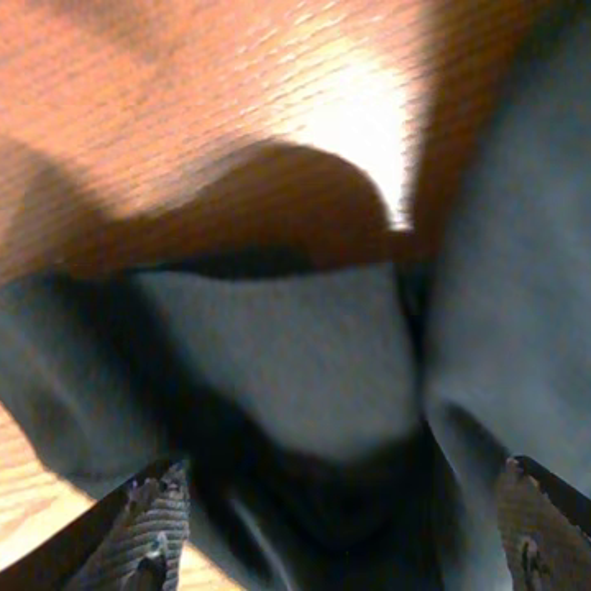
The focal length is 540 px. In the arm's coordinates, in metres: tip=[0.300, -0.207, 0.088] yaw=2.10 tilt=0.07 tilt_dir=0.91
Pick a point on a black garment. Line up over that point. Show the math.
Black garment: pixel (316, 434)
Spot straight below the gripper: (335, 311)
Gap right in the picture ≈ -0.006 m
Gap up in the picture ≈ -0.038 m
Picture right, in the arm's axes = (cos(yaw), sin(yaw)) = (cos(2.10), sin(2.10)) = (-0.505, 0.863)
Picture up, in the arm's axes = (-sin(yaw), cos(yaw)) = (-0.863, -0.505)
Move = gap right · picture right + gap up · picture up = -0.006 · (-0.505, 0.863) + (-0.038) · (-0.863, -0.505) = (0.036, 0.014) m
Target = tip + move = (0.300, -0.207) + (0.036, 0.014) = (0.336, -0.193) m
Distance to move = √(0.036² + 0.014²) = 0.039 m
Lined up already (within 0.02 m)? 0.039 ≥ 0.02, so no
